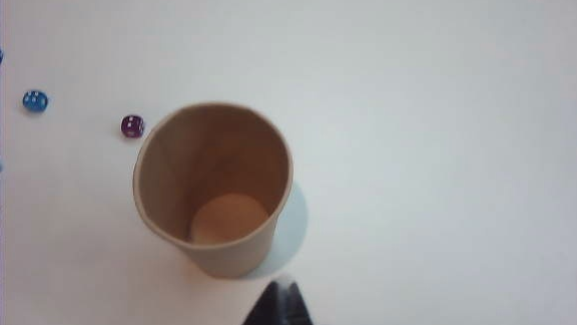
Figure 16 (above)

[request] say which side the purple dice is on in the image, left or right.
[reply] Left
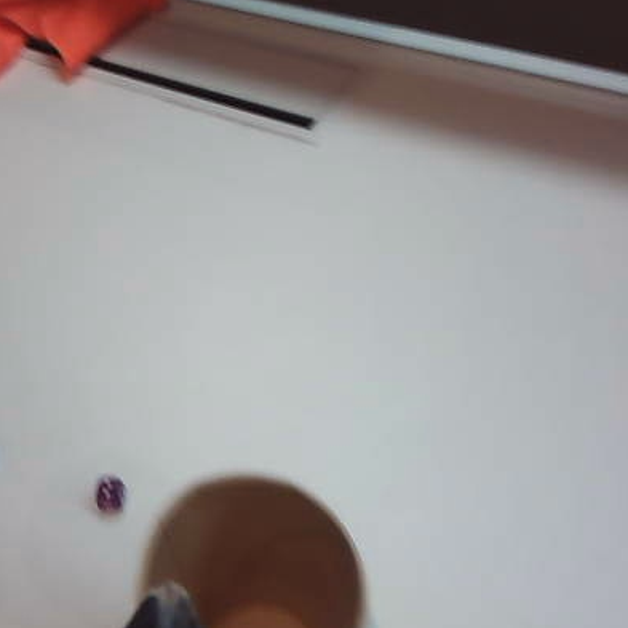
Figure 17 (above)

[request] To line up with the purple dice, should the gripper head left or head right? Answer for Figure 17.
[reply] Left
